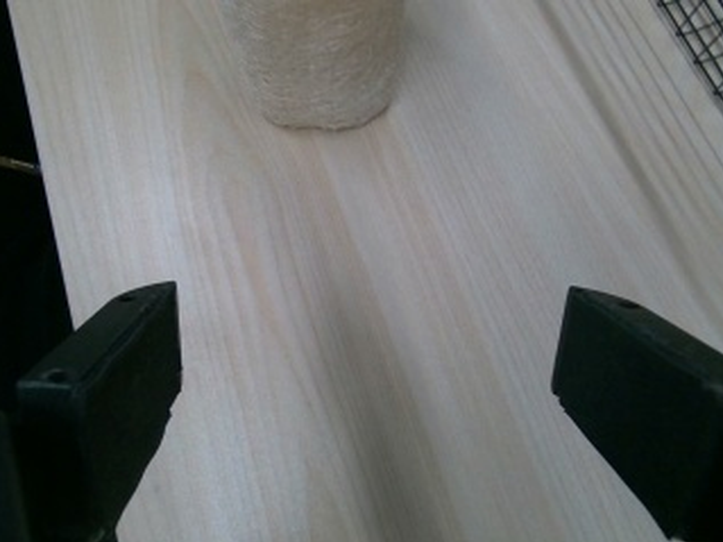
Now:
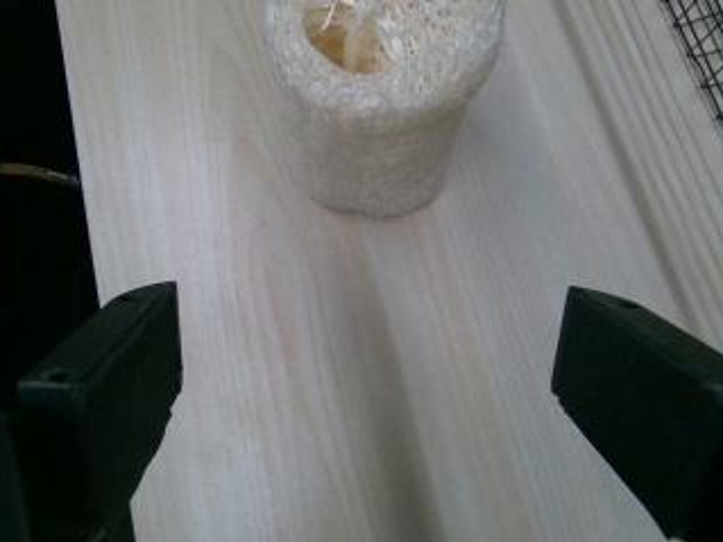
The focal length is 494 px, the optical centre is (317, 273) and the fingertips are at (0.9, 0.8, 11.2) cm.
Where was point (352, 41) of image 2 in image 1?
out of view
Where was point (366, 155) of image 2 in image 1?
[307, 39]
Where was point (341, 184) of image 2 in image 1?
[289, 90]
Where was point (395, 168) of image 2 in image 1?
[339, 59]
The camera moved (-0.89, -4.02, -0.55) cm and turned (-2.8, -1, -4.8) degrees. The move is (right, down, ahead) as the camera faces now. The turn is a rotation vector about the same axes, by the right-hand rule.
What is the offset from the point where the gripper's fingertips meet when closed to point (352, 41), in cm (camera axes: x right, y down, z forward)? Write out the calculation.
Same point in image 1: out of view, so can't triangulate
Depth ≈ 12.2 cm
Right of the camera = (x - centre x) * depth / focal length = (352 - 317) * 12.2 / 494 = 0.9 cm
Down from the camera = (y - centre y) * depth / focal length = (41 - 273) * 12.2 / 494 = -5.7 cm
From the fingertips = (right, down, depth) - fingertips = (0.9, -5.7, 12.2) - (0.9, 0.8, 11.2) = (0.0, -6.5, 1.0) cm
Would the fingertips close on that exact spot? no
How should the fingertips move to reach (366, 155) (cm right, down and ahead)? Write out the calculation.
Same point in image 1: (307, 39)
Lens distortion: small
With the camera's turn undone = (307, 39) rotated by (2.8, 1, 4.8) degrees = (337, 9)
Disparity in y = 9 - 155 = -146 px
Pixels from centre = 9 - 273 = -264 px
Depth = (focal length * move down - pixels from centre * move ahead) / disparity = (494 * (-4.02) - (-264) * (-0.55)) / (-146) = (-1985.88 - 145.2) / (-146) = -2131.08 / (-146) = 14.6 cm
Right of the camera = (x - centre x) * depth / focal length = (366 - 317) * 14.6 / 494 = 1.4 cm
Down from the camera = (y - centre y) * depth / focal length = (155 - 273) * 14.6 / 494 = -3.5 cm
From the fingertips = (right, down, depth) - fingertips = (1.4, -3.5, 14.6) - (0.9, 0.8, 11.2) = (0.5, -4.3, 3.4) cm
Would the fingertips close on that exact spot? no
